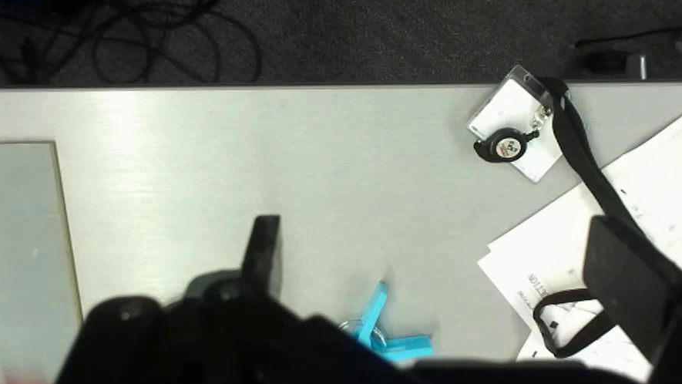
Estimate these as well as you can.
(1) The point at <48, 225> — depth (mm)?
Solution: Looks like 519 millimeters.
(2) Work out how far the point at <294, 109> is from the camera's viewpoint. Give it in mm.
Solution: The depth is 493 millimeters.
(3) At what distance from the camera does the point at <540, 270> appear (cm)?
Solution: 53.3 centimeters, roughly.
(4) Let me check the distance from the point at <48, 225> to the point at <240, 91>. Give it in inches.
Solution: I get 8.7 inches.
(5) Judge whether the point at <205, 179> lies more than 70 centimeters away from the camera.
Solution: no
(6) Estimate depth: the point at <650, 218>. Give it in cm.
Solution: About 50.6 centimeters from the camera.
